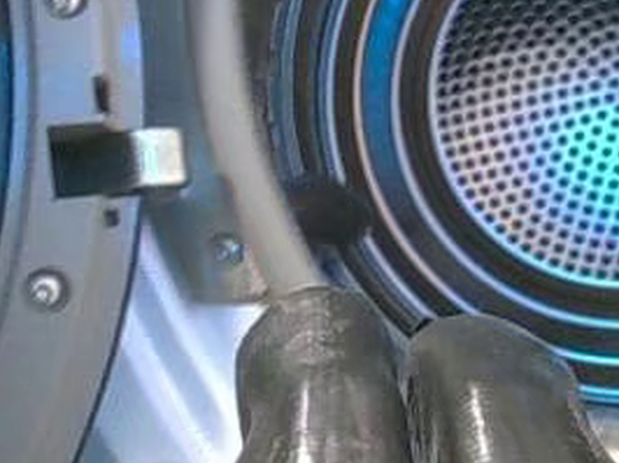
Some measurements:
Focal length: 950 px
Looking at this photo, what's the depth of the spot at x=154, y=157?
A) 271 millimeters B) 138 millimeters C) 70 millimeters
Answer: A)
Tell me the distance from the viewpoint to the spot at x=503, y=247.
A) 532 millimeters B) 788 millimeters C) 1166 millimeters
Answer: B)
So which is further, the spot at x=45, y=387 or the spot at x=238, y=33?
A) the spot at x=45, y=387 B) the spot at x=238, y=33
Answer: B)
I'd like the distance from the camera to the spot at x=452, y=89.
A) 1713 millimeters B) 810 millimeters C) 557 millimeters D) 1178 millimeters
Answer: B)
Quick one: depth of the spot at x=280, y=1?
A) 745 millimeters B) 378 millimeters C) 2904 millimeters D) 1471 millimeters
Answer: A)
From the camera, how far is the spot at x=189, y=87?
A) 501 millimeters B) 309 millimeters
Answer: B)
Taking depth into account, what's the distance between the spot at x=452, y=89 and the spot at x=503, y=247?
A) 71 millimeters B) 144 millimeters
Answer: B)
Roughly how far is the spot at x=189, y=87 from the spot at x=45, y=387 in the actual scene?
A) 113 millimeters B) 62 millimeters
Answer: A)
